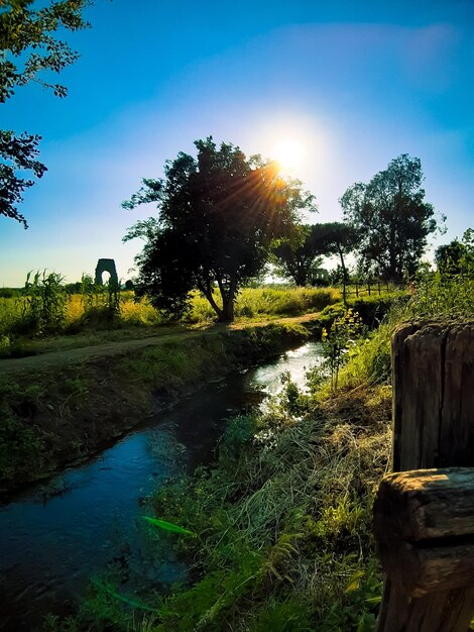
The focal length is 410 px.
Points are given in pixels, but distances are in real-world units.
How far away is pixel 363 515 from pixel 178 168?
15.2m

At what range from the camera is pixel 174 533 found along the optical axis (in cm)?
417

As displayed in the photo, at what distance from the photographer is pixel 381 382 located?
6.82 meters

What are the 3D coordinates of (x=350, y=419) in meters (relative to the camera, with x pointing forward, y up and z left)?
(5.64, -1.43, -1.57)

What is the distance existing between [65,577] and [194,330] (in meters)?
11.2

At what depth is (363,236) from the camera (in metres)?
39.2

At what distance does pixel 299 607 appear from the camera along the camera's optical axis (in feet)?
8.57

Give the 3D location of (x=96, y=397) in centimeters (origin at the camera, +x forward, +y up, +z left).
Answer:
(786, -156, 271)

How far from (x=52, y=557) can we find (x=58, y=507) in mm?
1113

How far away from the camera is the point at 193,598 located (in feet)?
9.93

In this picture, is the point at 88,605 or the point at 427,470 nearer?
the point at 427,470

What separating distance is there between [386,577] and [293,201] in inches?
697

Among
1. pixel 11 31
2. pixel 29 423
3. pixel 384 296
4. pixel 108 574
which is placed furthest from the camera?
pixel 384 296

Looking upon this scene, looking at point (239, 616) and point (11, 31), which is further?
point (11, 31)

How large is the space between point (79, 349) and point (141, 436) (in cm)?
399

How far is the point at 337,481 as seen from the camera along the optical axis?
4.20 metres

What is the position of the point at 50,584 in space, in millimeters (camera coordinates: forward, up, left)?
(3615, -2372, 1649)

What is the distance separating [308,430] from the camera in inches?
224

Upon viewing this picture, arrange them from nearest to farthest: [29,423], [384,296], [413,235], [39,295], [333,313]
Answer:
[29,423]
[39,295]
[333,313]
[384,296]
[413,235]

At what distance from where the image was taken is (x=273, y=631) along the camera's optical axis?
8.00 feet

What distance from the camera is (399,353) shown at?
144 centimetres

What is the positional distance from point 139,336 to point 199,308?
6.32 m
